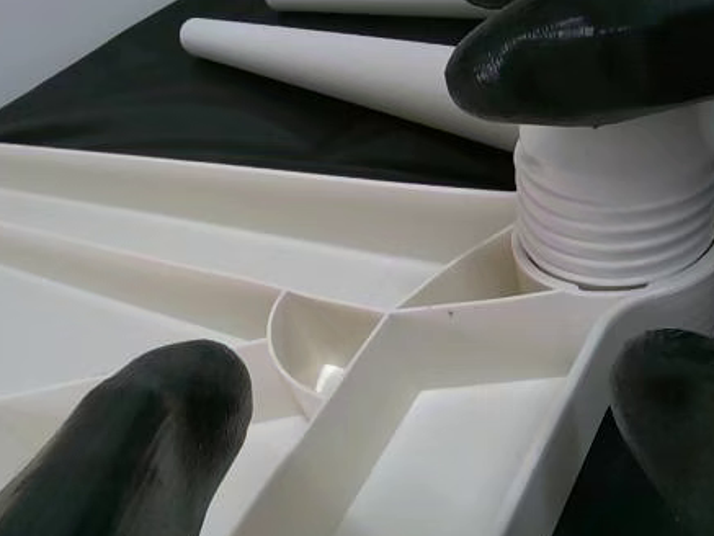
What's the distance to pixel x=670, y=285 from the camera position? I'd estimate 139 millimetres.
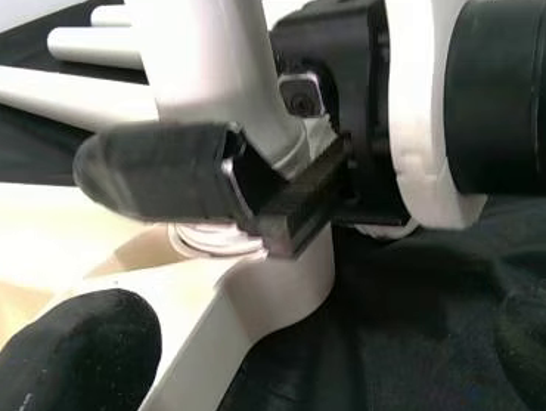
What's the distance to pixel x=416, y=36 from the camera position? I'd estimate 122 millimetres.
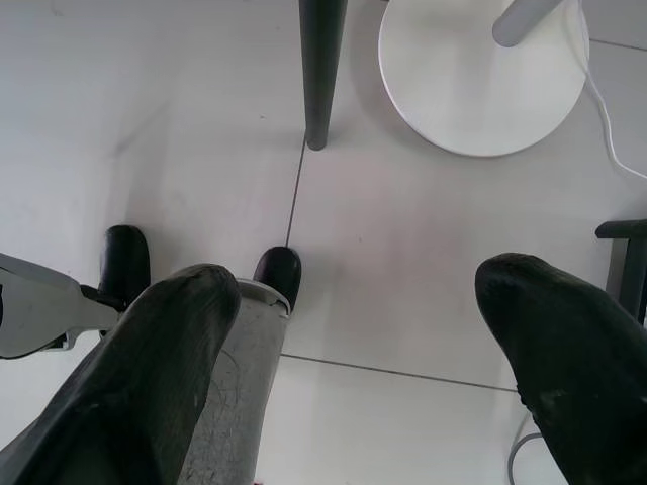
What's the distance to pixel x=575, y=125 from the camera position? I'd estimate 659 millimetres.
